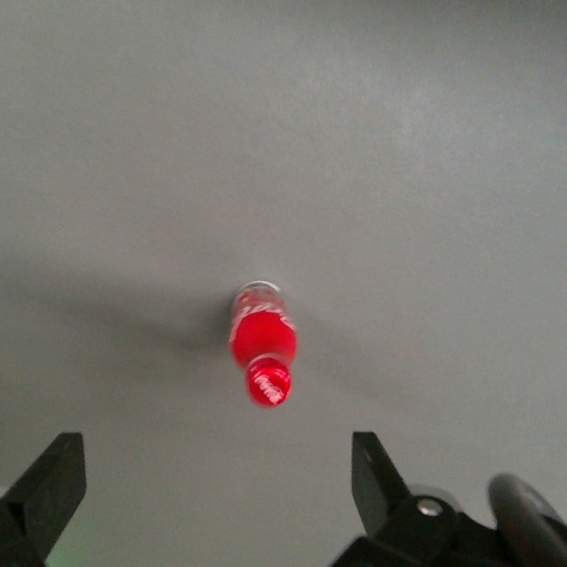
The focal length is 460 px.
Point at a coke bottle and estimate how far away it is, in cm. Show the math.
Position in the image: (264, 333)
Edges: (232, 354), (295, 333)
Size in pixels = √((295 − 232)² + (354 − 333)²) = 66 px
Actual size ≈ 4.7 cm
Distance from the camera = focal length × actual size ÷ size in pixels = 460 × 4.7 ÷ 66 = 32.8 cm
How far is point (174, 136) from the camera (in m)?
0.408
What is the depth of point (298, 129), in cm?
41.0
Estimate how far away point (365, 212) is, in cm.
42.8
